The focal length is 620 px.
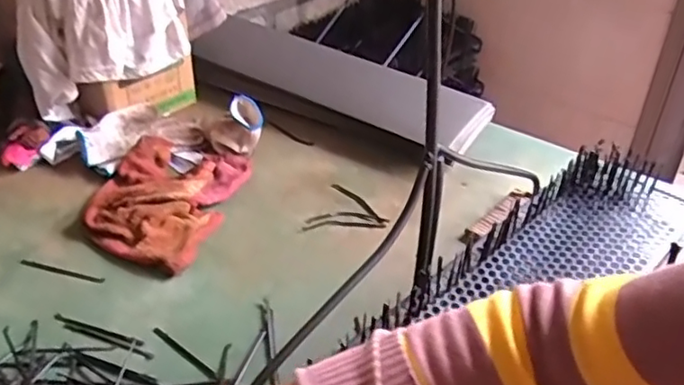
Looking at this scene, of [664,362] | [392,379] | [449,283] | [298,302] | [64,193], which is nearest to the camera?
[664,362]

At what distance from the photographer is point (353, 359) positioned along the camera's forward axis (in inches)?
12.82

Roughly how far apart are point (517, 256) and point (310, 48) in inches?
24.90

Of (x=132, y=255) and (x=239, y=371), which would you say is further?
(x=132, y=255)

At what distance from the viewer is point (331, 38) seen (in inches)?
67.15

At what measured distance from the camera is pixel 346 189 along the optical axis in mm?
850

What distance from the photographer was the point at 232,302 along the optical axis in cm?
67.1

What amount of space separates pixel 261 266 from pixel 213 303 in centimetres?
7.4

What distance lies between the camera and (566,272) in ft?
1.93

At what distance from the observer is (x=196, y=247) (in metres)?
0.72

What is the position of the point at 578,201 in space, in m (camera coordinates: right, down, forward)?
(0.261, 0.010, 0.681)

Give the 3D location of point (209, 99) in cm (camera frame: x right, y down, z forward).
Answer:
(-23.3, -16.3, 108.0)

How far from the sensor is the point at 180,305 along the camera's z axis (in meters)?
0.66

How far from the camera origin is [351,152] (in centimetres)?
92.5

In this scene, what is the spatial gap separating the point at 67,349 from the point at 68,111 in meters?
0.45

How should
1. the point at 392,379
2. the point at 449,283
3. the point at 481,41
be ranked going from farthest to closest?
the point at 481,41
the point at 449,283
the point at 392,379

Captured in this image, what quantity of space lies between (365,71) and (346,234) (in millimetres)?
393

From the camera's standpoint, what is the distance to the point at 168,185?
79.5 centimetres

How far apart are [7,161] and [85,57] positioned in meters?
0.18

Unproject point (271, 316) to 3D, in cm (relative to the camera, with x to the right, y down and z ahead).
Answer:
(-7.4, 13.0, 64.9)

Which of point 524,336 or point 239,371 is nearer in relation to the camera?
point 524,336

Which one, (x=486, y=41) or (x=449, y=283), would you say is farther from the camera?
(x=486, y=41)

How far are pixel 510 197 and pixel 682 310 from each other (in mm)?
560
